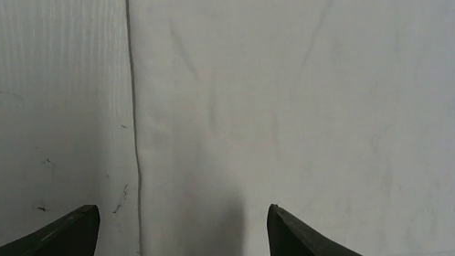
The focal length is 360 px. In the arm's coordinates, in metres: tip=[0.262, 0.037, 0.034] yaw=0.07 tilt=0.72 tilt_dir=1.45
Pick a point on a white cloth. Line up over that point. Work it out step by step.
White cloth: pixel (311, 81)
Where the gripper would land: (175, 198)
Gap right in the picture ~ 0.065 m
Gap up in the picture ~ 0.057 m
Picture right, in the arm's axes = (cos(yaw), sin(yaw)) = (cos(0.07), sin(0.07)) = (0.998, 0.070)
Picture up, in the arm's axes = (-sin(yaw), cos(yaw)) = (-0.070, 0.998)
Move = gap right * picture right + gap up * picture up = 0.065 * (0.998, 0.070) + 0.057 * (-0.070, 0.998) = (0.061, 0.061) m
New position = tip + move = (0.262, 0.037) + (0.061, 0.061) = (0.323, 0.098) m
Distance to move = sqrt(0.061**2 + 0.061**2) = 0.086 m
Lined up before the move (within 0.02 m)? 0.086 >= 0.02, so no
